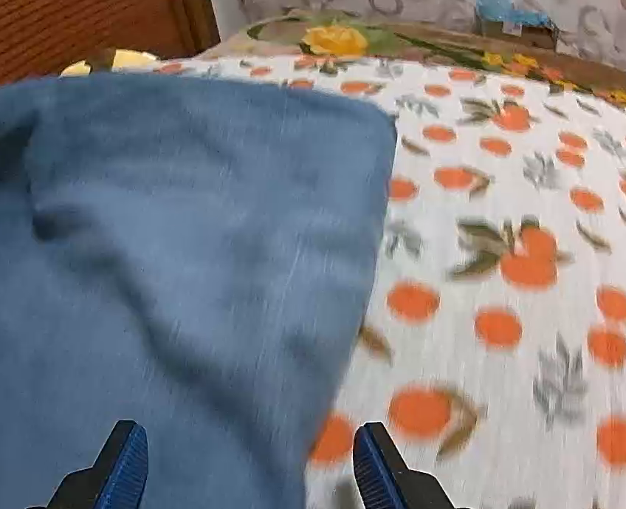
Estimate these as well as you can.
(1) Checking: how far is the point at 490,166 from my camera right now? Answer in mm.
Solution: 235
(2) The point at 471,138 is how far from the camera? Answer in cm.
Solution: 25.6
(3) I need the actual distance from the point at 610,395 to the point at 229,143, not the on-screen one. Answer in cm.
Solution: 18.8
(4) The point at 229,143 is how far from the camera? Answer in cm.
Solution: 21.2
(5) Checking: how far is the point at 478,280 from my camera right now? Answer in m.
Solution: 0.178
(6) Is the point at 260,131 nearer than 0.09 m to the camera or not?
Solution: no
